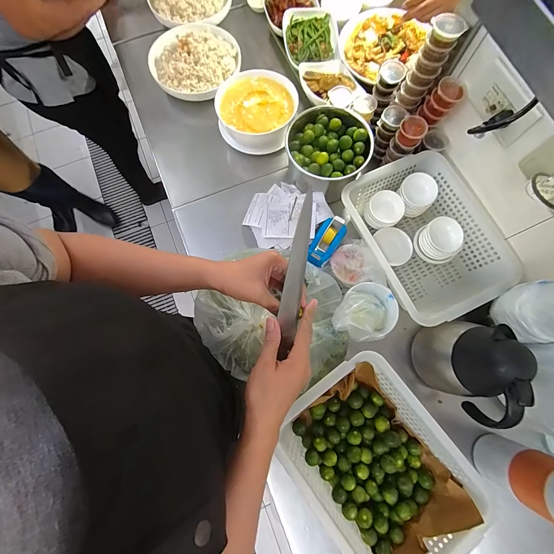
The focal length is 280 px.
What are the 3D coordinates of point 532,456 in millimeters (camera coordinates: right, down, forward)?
(398, 279, 432)

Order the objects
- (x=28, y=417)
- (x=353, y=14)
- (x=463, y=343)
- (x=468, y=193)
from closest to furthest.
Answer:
(x=28, y=417)
(x=463, y=343)
(x=468, y=193)
(x=353, y=14)

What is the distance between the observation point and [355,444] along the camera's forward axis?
0.49 metres

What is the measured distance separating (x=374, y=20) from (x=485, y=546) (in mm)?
1181

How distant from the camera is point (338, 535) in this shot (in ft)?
1.38

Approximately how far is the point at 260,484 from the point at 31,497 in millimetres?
237

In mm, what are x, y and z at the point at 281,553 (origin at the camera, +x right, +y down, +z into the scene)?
(18, 1222, 1226)

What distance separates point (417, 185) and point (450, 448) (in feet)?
1.61

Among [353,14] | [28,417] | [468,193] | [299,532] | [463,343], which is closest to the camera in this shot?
[28,417]

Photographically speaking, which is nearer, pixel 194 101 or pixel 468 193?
pixel 468 193

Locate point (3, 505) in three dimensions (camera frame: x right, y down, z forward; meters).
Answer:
(-0.141, 0.118, 0.143)

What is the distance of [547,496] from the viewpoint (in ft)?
1.23

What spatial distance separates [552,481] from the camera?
0.38 metres

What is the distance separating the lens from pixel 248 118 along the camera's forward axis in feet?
2.11

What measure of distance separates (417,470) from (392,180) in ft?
1.85

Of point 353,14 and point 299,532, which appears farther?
point 353,14

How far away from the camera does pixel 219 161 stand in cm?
70.4

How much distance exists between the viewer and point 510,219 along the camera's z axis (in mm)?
527

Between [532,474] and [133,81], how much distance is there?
4.267ft

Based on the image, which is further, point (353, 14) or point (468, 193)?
point (353, 14)

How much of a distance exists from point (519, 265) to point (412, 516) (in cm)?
48.4

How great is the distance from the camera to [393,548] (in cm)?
45.5

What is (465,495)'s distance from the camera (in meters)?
0.46
